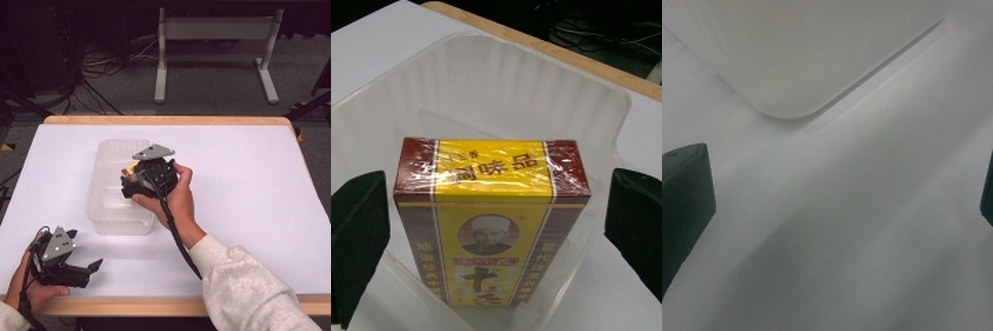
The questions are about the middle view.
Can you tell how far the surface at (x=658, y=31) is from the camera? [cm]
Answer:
175.8 centimeters
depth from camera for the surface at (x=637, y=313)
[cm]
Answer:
19.6 centimeters
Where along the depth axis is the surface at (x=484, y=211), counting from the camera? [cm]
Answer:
9.5 centimeters
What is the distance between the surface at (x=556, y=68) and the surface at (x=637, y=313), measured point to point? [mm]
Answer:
165 millimeters
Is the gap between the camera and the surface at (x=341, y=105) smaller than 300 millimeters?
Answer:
yes
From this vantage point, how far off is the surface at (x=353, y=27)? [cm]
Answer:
37.2 centimeters
